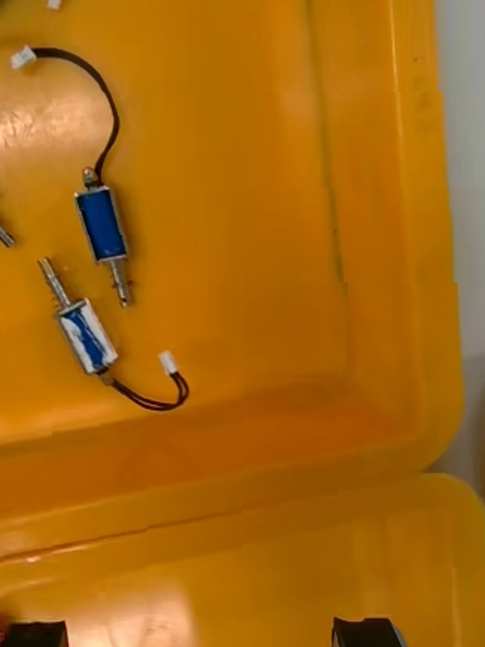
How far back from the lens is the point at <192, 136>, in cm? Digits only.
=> 24.7
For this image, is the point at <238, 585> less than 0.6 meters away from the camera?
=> yes
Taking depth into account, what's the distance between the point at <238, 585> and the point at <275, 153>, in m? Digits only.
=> 0.209
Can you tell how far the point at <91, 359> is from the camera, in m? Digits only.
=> 0.244
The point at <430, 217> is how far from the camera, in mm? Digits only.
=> 200
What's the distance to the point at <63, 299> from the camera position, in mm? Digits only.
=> 244
